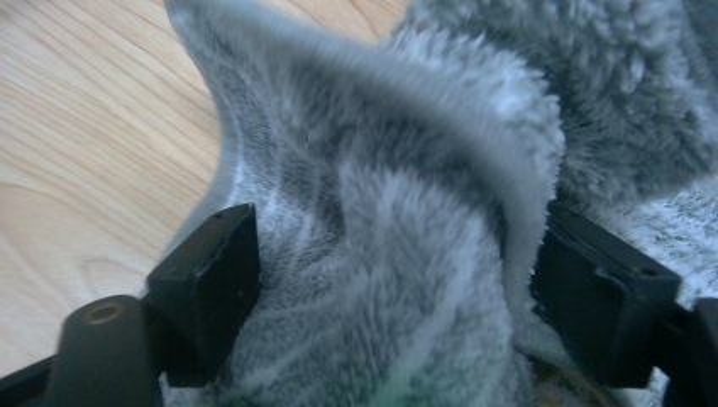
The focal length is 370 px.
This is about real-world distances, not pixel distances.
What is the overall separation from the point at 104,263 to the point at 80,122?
5.4 cm

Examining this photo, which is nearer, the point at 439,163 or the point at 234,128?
the point at 439,163

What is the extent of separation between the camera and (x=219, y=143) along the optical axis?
13.0cm

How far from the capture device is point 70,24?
0.143 m

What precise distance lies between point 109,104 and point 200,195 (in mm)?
55

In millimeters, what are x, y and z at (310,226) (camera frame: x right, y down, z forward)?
(-13, 6, 98)

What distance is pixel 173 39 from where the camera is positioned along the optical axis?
139 millimetres

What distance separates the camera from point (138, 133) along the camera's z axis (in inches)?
5.24

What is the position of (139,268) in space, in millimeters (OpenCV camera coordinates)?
(-74, 22, 124)

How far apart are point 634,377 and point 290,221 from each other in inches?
3.20

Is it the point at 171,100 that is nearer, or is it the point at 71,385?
the point at 71,385

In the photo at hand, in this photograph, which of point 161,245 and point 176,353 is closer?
point 176,353

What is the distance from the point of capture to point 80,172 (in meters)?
0.132

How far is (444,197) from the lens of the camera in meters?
0.071

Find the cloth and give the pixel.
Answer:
(381,255)

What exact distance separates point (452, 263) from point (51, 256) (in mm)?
138

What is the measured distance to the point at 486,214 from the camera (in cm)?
7.2

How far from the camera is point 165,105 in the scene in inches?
5.27
